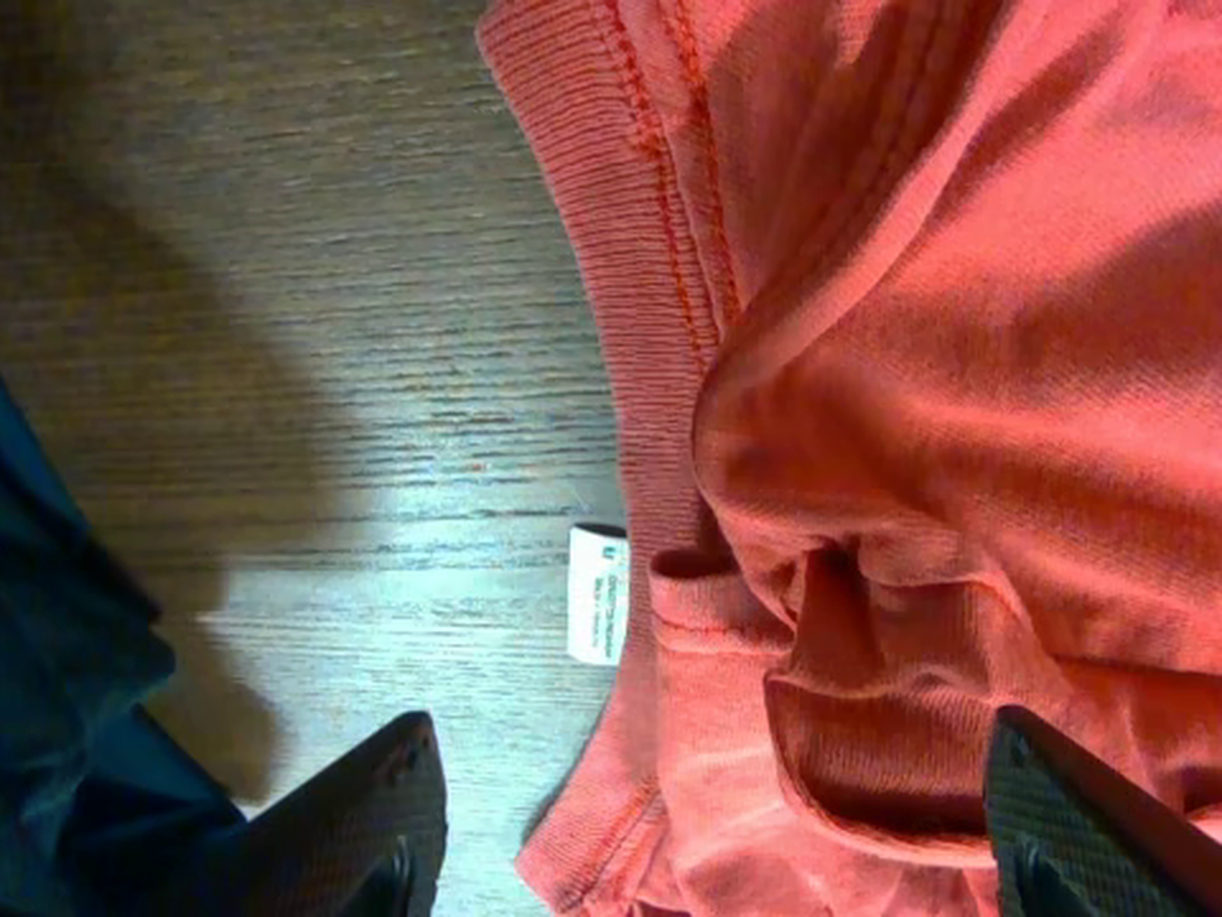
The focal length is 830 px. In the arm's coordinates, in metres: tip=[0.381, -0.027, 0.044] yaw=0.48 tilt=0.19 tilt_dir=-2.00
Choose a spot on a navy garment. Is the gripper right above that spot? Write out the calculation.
Navy garment: pixel (1, 836)
Going straight down, the gripper lands at: (753, 554)
Gap right in the picture ≈ -0.120 m
Gap up in the picture ≈ -0.047 m
Picture right, in the arm's axes = (cos(yaw), sin(yaw)) = (cos(0.48), sin(0.48)) = (0.887, 0.462)
Picture up, in the arm's axes = (-sin(yaw), cos(yaw)) = (-0.462, 0.887)
Move = gap right × picture right + gap up × picture up = -0.120 × (0.887, 0.462) + (-0.047) × (-0.462, 0.887) = (-0.085, -0.097) m
Target = tip + move = (0.381, -0.027) + (-0.085, -0.097) = (0.296, -0.124) m
Length of the move = √((-0.085)² + (-0.097)²) = 0.129 m
Lined up (within 0.02 m)? 0.129 ≥ 0.02, so no
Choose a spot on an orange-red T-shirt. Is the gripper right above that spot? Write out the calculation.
Orange-red T-shirt: pixel (1060, 266)
Going straight down, the gripper lands at: (753, 554)
Gap right in the picture ≈ 0.037 m
Gap up in the picture ≈ 0.044 m
Picture right, in the arm's axes = (cos(yaw), sin(yaw)) = (cos(0.48), sin(0.48)) = (0.887, 0.462)
Picture up, in the arm's axes = (-sin(yaw), cos(yaw)) = (-0.462, 0.887)
Move = gap right × picture right + gap up × picture up = 0.037 × (0.887, 0.462) + 0.044 × (-0.462, 0.887) = (0.012, 0.056) m
Target = tip + move = (0.381, -0.027) + (0.012, 0.056) = (0.393, 0.029) m
Length of the move = √(0.012² + 0.056²) = 0.057 m
Lined up (within 0.02 m)? 0.057 ≥ 0.02, so no
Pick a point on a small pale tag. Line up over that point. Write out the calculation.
Small pale tag: pixel (596, 597)
Going straight down, the gripper lands at: (753, 554)
Gap right in the picture ≈ -0.031 m
Gap up in the picture ≈ -0.028 m
Picture right, in the arm's axes = (cos(yaw), sin(yaw)) = (cos(0.48), sin(0.48)) = (0.887, 0.462)
Picture up, in the arm's axes = (-sin(yaw), cos(yaw)) = (-0.462, 0.887)
Move = gap right × picture right + gap up × picture up = -0.031 × (0.887, 0.462) + (-0.028) × (-0.462, 0.887) = (-0.015, -0.039) m
Target = tip + move = (0.381, -0.027) + (-0.015, -0.039) = (0.366, -0.066) m
Length of the move = √((-0.015)² + (-0.039)²) = 0.042 m
Lined up before moving (within 0.02 m)? 0.042 ≥ 0.02, so no
